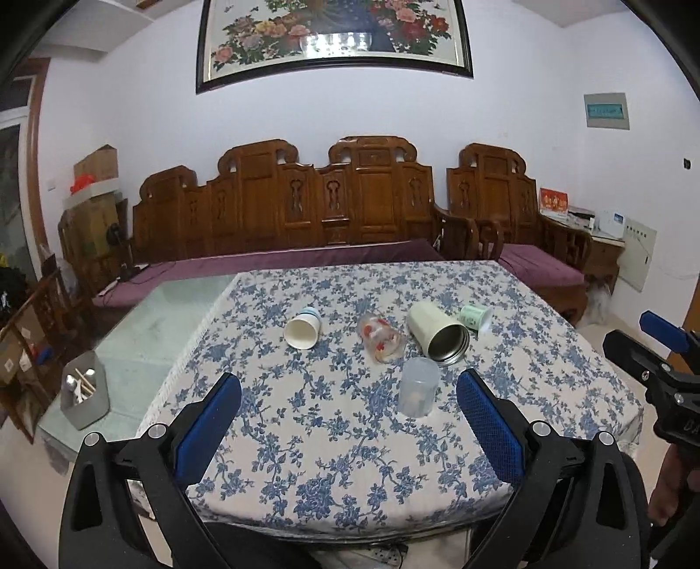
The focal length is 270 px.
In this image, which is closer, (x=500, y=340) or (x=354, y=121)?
(x=500, y=340)

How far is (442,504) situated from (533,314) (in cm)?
57.1

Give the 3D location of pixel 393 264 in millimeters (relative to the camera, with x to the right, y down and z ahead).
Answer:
(155, -117, 947)

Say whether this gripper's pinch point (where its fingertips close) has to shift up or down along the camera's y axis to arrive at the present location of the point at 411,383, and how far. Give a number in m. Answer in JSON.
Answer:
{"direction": "down", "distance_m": 0.084}

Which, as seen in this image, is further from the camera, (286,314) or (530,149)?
(530,149)

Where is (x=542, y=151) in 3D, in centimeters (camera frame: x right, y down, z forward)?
(140.0, -106.0, 136.5)

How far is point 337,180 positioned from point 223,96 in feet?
3.235

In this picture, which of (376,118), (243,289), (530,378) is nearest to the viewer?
(530,378)

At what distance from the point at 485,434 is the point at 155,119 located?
227.4 centimetres

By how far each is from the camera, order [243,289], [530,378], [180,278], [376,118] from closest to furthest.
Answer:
[530,378]
[243,289]
[180,278]
[376,118]

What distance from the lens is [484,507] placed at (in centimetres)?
24.2

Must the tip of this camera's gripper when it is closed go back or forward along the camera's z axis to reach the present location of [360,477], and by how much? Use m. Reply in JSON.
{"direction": "forward", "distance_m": 0.167}

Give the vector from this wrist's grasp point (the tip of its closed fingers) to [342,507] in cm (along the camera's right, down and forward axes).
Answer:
(-0.8, 22.3, 12.7)

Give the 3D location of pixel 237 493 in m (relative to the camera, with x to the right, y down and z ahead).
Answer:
(-0.149, 0.261, 0.265)

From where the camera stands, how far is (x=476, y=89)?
4.029 feet

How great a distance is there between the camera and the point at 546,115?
4.075ft

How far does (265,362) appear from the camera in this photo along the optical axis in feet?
1.673

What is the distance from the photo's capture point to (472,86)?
1220 millimetres

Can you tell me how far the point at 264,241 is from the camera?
1549 millimetres

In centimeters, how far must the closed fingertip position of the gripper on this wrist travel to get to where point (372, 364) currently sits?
38.4

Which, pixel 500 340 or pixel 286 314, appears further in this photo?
pixel 286 314

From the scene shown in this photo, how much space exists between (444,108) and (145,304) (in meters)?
1.882

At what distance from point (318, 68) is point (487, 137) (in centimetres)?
116.5

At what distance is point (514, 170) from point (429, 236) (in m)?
0.815

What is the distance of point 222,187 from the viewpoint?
146.0 centimetres

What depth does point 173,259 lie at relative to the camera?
1.559m

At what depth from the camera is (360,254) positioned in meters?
1.385
